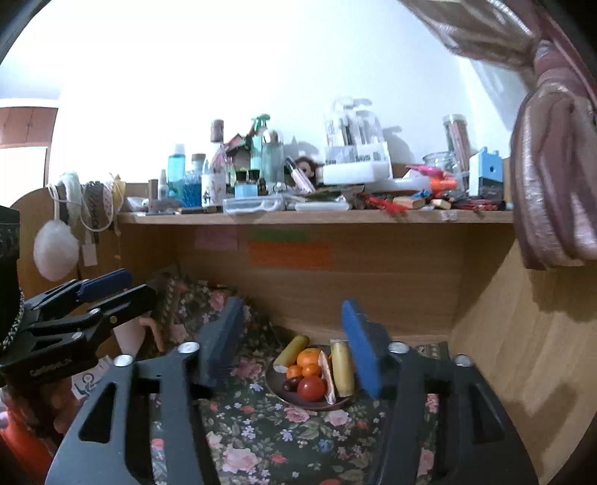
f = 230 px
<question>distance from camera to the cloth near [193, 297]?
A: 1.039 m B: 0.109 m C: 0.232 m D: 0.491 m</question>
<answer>D</answer>
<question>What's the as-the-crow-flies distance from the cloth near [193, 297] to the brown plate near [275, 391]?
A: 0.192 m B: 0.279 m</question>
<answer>B</answer>
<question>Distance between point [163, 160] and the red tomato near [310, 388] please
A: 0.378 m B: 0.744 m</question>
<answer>B</answer>
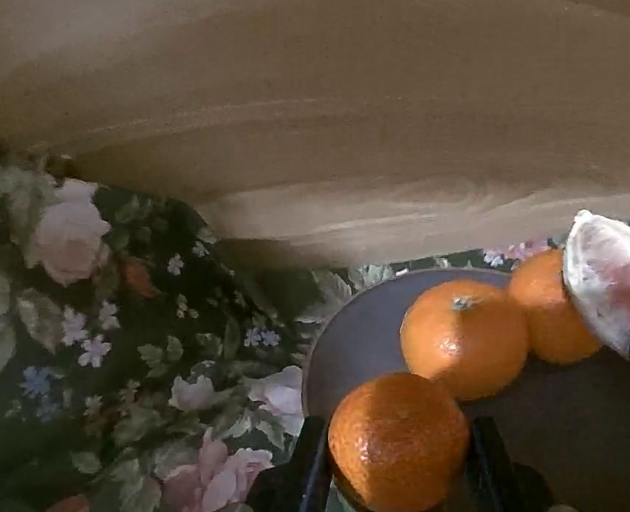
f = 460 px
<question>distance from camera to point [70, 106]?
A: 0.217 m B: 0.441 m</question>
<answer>A</answer>
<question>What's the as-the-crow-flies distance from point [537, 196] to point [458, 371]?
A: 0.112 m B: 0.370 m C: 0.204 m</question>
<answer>C</answer>
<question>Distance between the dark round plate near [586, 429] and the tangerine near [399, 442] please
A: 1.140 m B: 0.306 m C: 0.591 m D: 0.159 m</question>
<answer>D</answer>
